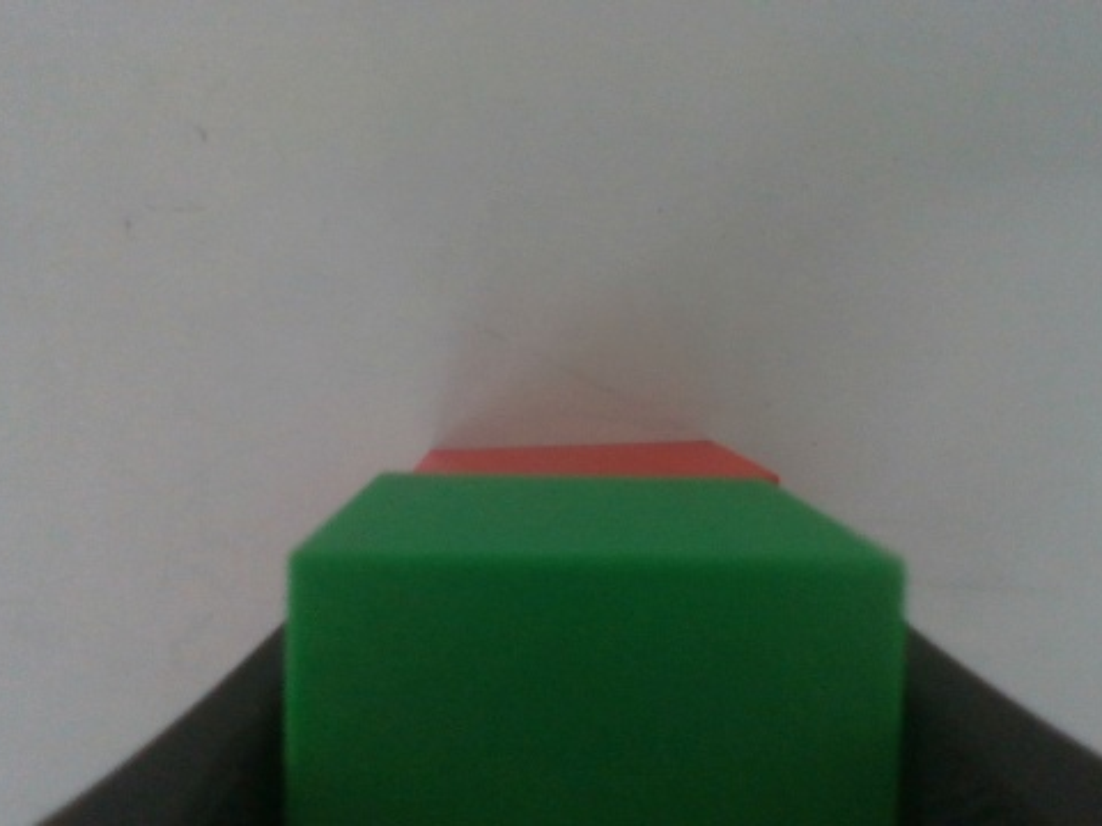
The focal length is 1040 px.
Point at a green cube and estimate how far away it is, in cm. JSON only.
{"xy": [593, 652], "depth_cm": 8.1}
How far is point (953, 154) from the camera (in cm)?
17.5
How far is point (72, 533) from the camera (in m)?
0.175
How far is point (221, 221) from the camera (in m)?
0.172
